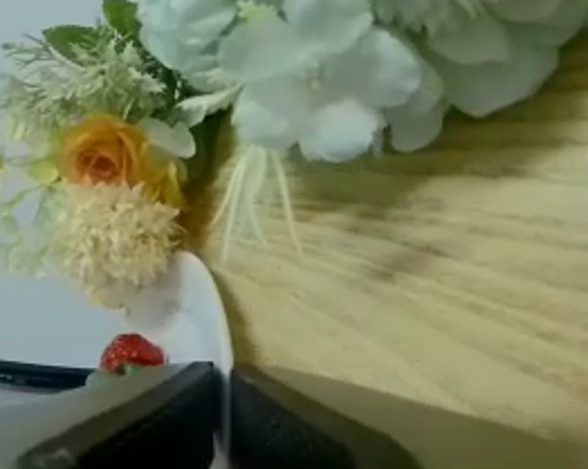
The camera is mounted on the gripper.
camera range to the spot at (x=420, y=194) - 0.085 metres
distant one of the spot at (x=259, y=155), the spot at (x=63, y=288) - the spot at (x=63, y=288)
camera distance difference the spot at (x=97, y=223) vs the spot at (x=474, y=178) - 0.043 metres
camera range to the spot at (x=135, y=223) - 0.126 metres
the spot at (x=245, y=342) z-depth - 0.130 metres
